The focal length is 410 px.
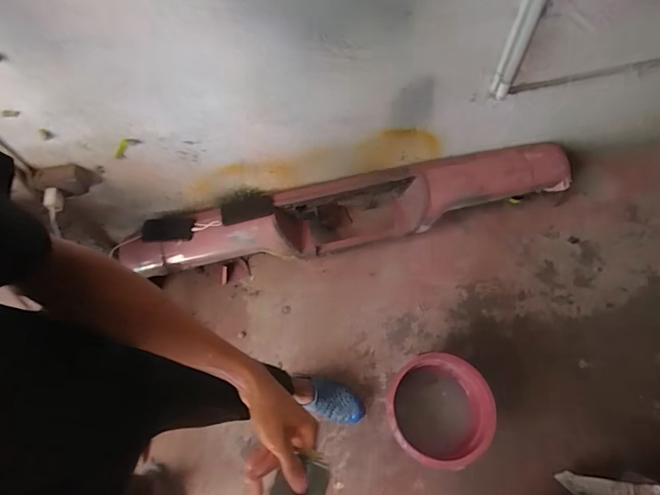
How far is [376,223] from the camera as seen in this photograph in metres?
1.561

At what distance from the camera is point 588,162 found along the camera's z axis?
5.204 ft

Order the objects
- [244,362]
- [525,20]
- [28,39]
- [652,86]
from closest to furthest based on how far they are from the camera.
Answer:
[244,362] < [28,39] < [525,20] < [652,86]

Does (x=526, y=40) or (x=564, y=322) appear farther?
(x=564, y=322)

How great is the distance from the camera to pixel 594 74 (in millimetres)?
1229

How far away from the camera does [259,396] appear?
1.606ft

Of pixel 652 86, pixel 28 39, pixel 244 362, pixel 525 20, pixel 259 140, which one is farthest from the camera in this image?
pixel 652 86

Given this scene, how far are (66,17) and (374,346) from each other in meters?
1.179

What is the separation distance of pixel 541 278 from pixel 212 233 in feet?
3.771

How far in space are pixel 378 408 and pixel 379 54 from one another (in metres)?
1.030

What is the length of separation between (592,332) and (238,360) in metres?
1.347

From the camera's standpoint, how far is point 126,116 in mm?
967

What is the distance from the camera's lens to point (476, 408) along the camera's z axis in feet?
3.661

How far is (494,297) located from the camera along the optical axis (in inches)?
56.93

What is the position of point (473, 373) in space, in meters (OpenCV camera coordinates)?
(0.401, 0.352, 1.146)

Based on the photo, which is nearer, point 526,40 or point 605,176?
point 526,40

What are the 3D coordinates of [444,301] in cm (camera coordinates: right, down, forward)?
(40.3, 18.9, 144.2)

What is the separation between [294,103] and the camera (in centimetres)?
108.4

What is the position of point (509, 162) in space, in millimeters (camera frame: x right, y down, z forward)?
(644, -306, 1467)

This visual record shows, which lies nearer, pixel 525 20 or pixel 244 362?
pixel 244 362

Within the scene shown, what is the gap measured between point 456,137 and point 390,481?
1148 mm

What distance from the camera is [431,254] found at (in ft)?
4.977

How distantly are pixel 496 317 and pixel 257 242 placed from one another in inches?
33.83
